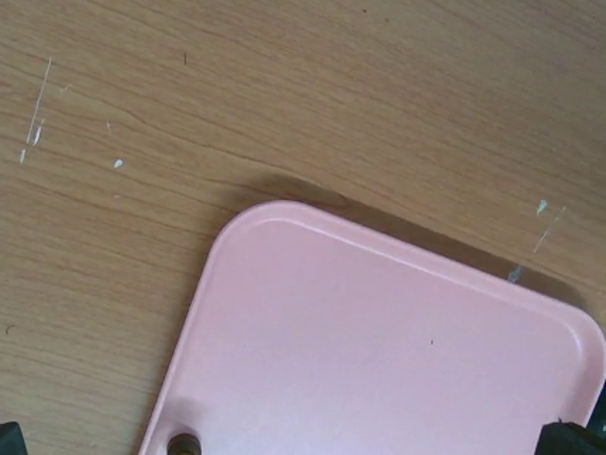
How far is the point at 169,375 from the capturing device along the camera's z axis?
247 millimetres

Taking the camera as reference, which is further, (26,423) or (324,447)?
(324,447)

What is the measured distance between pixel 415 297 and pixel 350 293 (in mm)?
34

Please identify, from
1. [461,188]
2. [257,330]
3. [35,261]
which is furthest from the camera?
[461,188]

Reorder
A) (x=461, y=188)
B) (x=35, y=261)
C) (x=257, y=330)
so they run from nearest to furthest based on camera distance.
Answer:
(x=35, y=261) → (x=257, y=330) → (x=461, y=188)

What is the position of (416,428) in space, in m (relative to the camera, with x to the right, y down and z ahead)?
(0.059, 0.106, 0.285)

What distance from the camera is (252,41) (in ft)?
0.826

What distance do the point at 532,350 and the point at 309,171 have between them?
155 millimetres

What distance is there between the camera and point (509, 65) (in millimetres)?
281

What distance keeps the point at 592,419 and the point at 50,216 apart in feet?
0.965

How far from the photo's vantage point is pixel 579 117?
0.961 ft

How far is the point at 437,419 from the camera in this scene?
288 millimetres

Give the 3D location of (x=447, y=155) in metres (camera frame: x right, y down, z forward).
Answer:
(0.071, -0.035, 0.278)

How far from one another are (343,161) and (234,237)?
0.063 m

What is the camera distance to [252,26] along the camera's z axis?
0.824 feet

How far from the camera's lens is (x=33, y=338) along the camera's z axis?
240 millimetres

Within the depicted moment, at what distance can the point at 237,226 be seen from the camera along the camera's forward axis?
0.247m

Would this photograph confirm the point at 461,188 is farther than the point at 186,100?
Yes

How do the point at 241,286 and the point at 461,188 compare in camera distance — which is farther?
the point at 461,188

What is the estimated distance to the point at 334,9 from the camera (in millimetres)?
259

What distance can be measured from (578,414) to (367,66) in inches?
8.50

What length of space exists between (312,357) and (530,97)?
0.557 ft

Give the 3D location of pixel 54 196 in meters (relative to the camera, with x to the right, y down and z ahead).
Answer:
(-0.109, -0.014, 0.237)
